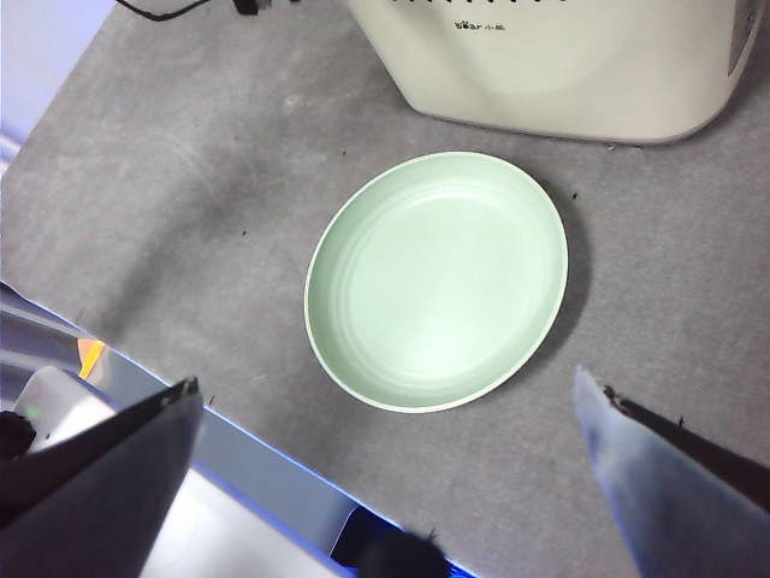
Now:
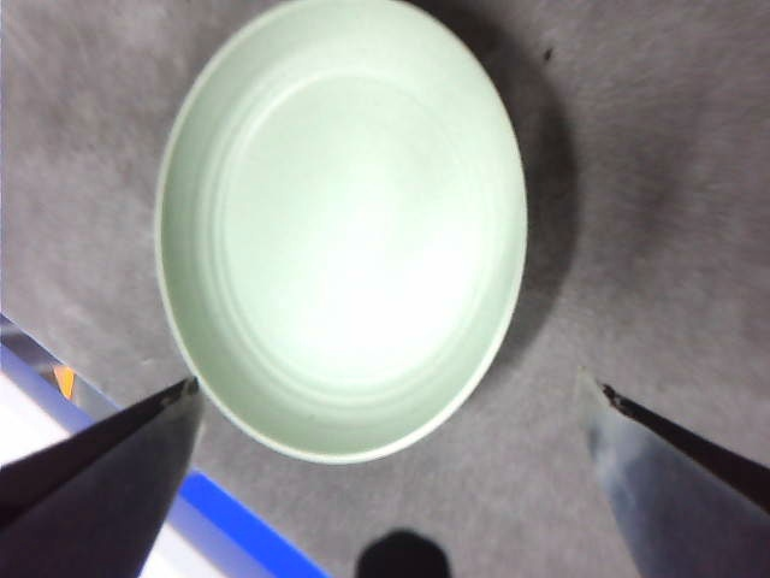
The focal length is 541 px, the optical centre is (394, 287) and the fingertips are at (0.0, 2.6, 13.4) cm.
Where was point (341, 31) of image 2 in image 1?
[455, 174]
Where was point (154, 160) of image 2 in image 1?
[300, 241]
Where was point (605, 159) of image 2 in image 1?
[606, 246]
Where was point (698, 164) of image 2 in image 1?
[656, 249]
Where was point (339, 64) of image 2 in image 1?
[449, 191]
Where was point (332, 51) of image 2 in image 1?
[446, 184]
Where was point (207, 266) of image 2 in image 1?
[336, 305]
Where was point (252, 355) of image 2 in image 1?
[357, 360]
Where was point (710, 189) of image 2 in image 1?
[663, 261]
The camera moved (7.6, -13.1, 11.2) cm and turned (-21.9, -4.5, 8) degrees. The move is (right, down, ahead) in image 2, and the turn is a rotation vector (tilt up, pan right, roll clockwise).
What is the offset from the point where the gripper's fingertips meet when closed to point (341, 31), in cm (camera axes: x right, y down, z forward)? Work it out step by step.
Same point in image 1: (455, 174)
Lens distortion: small
Without the rotation = (455, 174) rotated by (21.9, 4.5, -8) degrees = (478, -89)
Shift in x = 478 - 341 = 137 px
Pixels from centre = 478 - 394 = 84 px
Depth = (focal length * move right - pixels from centre * move ahead) / shift = (541 * 7.6 - 84 * 11.2) / 137 = (4111.6 - 940.8) / 137 = 3170.8 / 137 = 23.1 cm
Right of the camera = (x - centre x) * depth / focal length = (341 - 394) * 23.1 / 541 = -2.3 cm
Down from the camera = (y - centre y) * depth / focal length = (31 - 287) * 23.1 / 541 = -10.9 cm
From the fingertips = (right, down, depth) - fingertips = (-2.3, -10.9, 23.1) - (0.0, 2.6, 13.4) = (-2.3, -13.5, 9.7) cm
Would the fingertips close on that exact spot? no
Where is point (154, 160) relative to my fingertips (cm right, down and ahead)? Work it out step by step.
Same point in image 1: (300, 241)
Lens distortion: small
Without the rotation = (300, 241) rotated by (21.9, 4.5, -8) degrees = (314, 30)
Shift in x = 314 - 154 = 160 px
Pixels from centre = 314 - 394 = -80 px
Depth = (focal length * move right - pixels from centre * move ahead) / shift = (541 * 7.6 - (-80) * 11.2) / 160 = (4111.6 - (-896)) / 160 = 5007.6 / 160 = 31.3 cm
Right of the camera = (x - centre x) * depth / focal length = (154 - 394) * 31.3 / 541 = -13.9 cm
Down from the camera = (y - centre y) * depth / focal length = (160 - 287) * 31.3 / 541 = -7.3 cm
From the fingertips = (right, down, depth) - fingertips = (-13.9, -7.3, 31.3) - (0.0, 2.6, 13.4) = (-13.9, -9.9, 17.9) cm
Would the fingertips close on that exact spot? no
